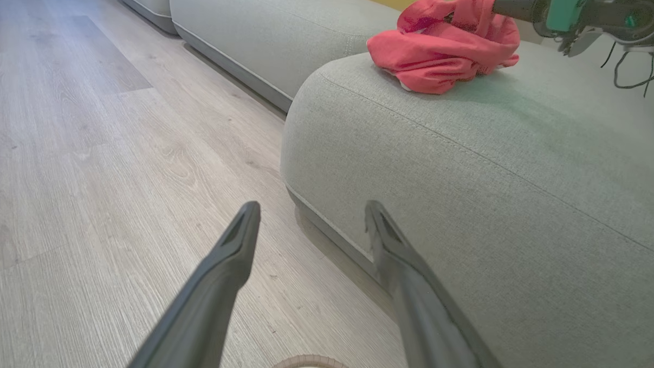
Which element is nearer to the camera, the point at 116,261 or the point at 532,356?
the point at 532,356

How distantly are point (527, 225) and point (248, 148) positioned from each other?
0.691 metres

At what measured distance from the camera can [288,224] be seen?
1.981ft

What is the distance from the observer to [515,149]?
0.303m

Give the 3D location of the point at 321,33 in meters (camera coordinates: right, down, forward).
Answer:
(-0.015, -0.395, 0.680)

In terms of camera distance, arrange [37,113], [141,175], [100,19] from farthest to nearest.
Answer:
[100,19] > [37,113] > [141,175]

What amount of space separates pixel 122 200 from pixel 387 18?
2.872 ft

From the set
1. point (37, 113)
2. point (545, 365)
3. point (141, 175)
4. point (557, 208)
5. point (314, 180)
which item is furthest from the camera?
point (37, 113)

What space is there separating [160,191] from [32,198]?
25.5 cm

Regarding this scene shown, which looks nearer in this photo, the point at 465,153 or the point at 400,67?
the point at 465,153

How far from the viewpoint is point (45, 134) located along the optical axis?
2.182 feet

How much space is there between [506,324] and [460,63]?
12.73 inches

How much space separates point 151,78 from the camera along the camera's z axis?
1.002 m

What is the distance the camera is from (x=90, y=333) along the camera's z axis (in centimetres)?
37.7

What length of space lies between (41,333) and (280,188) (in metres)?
0.491

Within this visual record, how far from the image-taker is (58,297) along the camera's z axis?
15.74 inches

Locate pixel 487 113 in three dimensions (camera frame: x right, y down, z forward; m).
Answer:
(0.207, -0.091, 0.341)

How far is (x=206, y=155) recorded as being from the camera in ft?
2.382

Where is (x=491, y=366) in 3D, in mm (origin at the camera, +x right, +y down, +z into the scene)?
(36, 40, 57)

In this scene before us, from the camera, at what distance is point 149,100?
2.888 feet

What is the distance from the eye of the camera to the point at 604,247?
250 mm

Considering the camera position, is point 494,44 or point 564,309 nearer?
point 564,309

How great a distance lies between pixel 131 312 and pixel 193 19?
1185 mm
